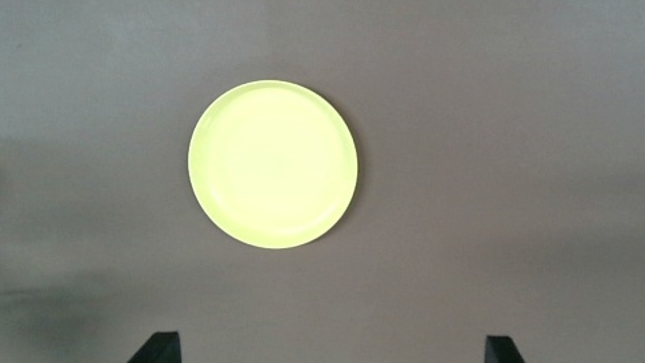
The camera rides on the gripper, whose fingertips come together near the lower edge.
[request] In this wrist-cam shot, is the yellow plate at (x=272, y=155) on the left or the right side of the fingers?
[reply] left
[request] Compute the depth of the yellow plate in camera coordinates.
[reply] ~56.3 centimetres
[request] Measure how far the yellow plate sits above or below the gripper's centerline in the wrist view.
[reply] up 1.9 centimetres
